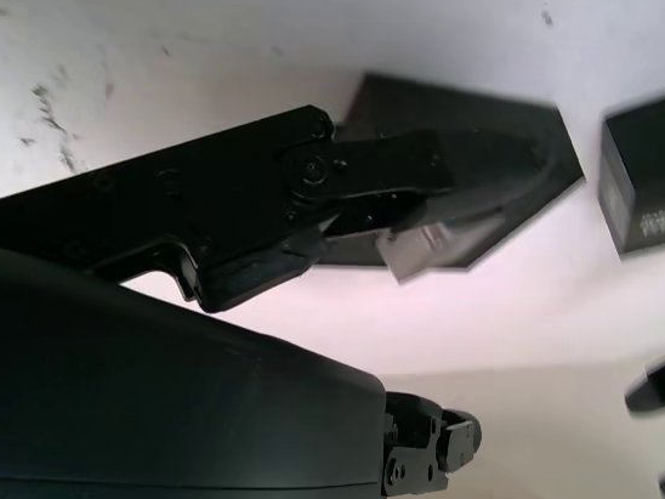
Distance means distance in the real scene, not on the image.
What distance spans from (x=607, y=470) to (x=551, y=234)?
0.981 m

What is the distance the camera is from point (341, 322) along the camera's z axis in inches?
17.95

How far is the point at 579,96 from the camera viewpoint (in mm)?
191

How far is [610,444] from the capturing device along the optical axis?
1.045 meters

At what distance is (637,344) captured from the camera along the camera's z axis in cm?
70.0

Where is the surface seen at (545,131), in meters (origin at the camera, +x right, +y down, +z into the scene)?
(0.083, -0.046, 0.184)

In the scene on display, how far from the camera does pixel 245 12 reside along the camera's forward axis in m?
0.145

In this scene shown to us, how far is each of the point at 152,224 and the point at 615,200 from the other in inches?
8.85

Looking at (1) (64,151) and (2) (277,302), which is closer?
(1) (64,151)

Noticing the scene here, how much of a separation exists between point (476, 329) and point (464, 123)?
400 mm

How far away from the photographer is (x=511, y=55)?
0.553 ft

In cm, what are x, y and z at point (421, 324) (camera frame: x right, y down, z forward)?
(9.2, 7.8, 48.9)

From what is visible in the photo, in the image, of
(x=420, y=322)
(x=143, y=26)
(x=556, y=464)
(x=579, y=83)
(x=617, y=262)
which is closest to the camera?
(x=143, y=26)

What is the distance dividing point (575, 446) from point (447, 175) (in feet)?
3.811

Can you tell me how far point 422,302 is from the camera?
1.394 ft

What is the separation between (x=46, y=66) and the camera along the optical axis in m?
0.158

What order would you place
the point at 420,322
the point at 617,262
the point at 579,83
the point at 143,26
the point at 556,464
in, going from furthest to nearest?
the point at 556,464 > the point at 420,322 > the point at 617,262 > the point at 579,83 > the point at 143,26

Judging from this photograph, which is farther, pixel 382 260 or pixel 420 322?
pixel 420 322

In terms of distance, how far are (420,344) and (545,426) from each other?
25.51 inches

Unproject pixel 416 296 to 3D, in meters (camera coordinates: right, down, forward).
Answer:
(0.073, 0.041, 0.409)

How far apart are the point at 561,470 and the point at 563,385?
182 mm

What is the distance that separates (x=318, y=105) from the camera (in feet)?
0.602

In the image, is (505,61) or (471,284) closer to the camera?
(505,61)
